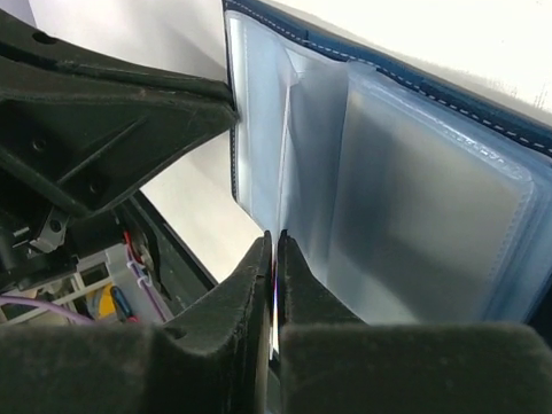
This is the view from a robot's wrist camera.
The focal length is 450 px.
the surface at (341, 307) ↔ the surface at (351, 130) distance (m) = 0.065
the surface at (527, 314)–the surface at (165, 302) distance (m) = 0.461
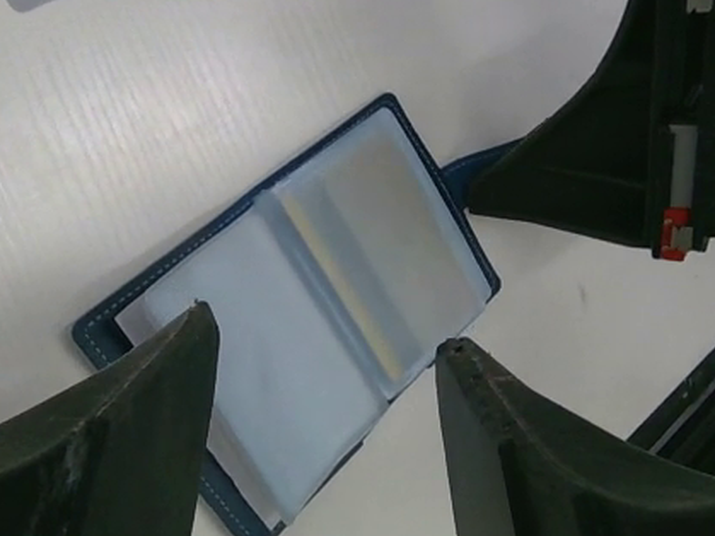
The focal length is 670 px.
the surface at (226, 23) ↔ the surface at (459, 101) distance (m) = 0.115
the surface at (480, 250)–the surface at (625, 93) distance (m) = 0.094
